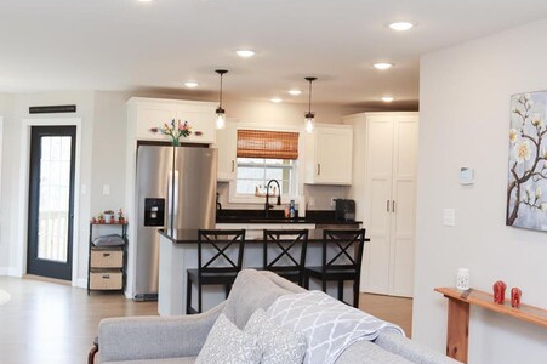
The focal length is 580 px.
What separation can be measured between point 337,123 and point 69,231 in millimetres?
3840

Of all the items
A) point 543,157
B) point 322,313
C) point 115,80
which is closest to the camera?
point 322,313

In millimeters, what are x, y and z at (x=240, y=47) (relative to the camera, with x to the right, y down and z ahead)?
(-259, -1051, 4495)

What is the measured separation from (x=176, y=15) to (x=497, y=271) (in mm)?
2647

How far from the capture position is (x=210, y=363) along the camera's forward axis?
227 centimetres

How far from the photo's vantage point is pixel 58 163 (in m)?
7.42

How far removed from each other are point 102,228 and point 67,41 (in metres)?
3.09

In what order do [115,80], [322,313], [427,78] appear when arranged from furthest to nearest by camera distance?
1. [115,80]
2. [427,78]
3. [322,313]

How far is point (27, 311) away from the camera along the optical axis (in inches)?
223

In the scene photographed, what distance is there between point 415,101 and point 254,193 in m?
2.35

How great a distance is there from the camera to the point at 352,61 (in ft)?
16.0

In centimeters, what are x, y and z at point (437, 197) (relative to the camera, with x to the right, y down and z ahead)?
(122, 11, 440)

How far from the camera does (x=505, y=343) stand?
3.82m

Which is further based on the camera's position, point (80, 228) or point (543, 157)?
point (80, 228)

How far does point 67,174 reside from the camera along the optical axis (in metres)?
7.37

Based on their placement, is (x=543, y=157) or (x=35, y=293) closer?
(x=543, y=157)

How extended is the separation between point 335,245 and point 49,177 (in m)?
4.22

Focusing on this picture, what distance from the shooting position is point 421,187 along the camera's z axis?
4573 mm

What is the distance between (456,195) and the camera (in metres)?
4.22

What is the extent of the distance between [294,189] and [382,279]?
5.29ft

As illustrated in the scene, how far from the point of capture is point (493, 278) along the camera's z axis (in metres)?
3.89

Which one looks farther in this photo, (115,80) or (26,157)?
(26,157)

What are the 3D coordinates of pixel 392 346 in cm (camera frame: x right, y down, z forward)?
(42, 58, 207)
